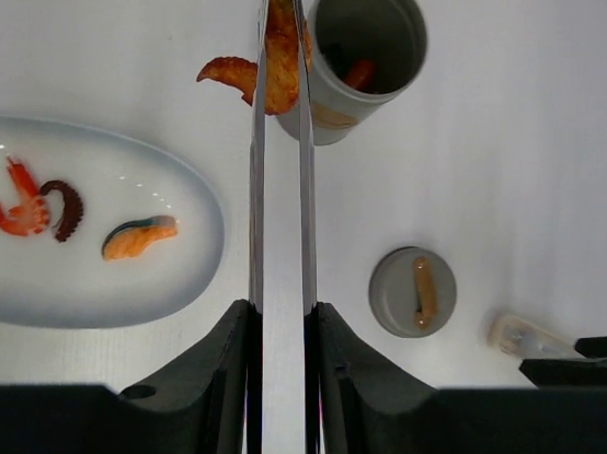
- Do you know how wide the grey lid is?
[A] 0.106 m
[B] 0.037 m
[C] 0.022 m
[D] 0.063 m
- [A] 0.106 m
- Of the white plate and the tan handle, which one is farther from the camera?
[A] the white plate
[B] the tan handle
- [B] the tan handle
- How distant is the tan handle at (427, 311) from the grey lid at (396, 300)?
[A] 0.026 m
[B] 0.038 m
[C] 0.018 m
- [B] 0.038 m
